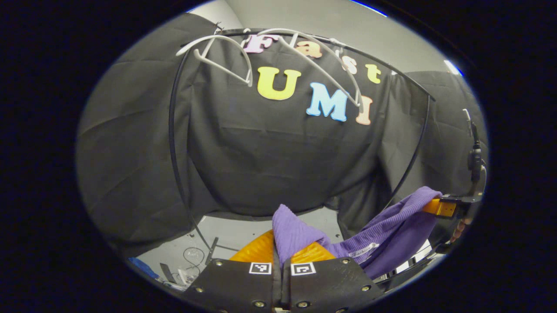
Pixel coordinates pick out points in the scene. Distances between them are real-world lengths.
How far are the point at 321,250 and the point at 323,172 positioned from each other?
1172 mm

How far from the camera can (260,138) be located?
1.000 meters

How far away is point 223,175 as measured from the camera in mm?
1022

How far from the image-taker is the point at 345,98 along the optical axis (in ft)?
3.182

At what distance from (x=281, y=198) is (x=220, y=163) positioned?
63.6cm

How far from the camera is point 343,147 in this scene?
3.728ft

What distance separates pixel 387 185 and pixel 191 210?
1651 mm

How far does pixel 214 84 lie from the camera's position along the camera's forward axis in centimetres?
79.4

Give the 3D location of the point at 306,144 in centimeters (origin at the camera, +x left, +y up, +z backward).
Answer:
(-21.1, 13.2, -107.6)

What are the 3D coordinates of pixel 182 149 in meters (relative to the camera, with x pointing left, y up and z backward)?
(0.688, 0.072, -0.802)

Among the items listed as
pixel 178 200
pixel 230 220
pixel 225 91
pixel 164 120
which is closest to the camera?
pixel 164 120

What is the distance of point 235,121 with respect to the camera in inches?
36.67

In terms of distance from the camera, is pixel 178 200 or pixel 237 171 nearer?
pixel 178 200

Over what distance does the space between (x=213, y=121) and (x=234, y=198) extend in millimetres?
736

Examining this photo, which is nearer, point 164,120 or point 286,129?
point 164,120

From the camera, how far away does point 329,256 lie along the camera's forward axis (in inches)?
3.06

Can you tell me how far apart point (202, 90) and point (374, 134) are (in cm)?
156.3

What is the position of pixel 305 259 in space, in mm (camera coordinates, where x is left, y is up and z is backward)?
(-20, -86, -76)

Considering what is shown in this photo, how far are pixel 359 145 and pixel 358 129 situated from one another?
0.168 metres

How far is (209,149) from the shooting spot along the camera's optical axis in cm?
92.9

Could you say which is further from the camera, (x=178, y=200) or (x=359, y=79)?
(x=359, y=79)

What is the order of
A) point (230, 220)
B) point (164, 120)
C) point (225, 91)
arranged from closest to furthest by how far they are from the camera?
point (164, 120)
point (225, 91)
point (230, 220)

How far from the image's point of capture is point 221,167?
3.277 ft
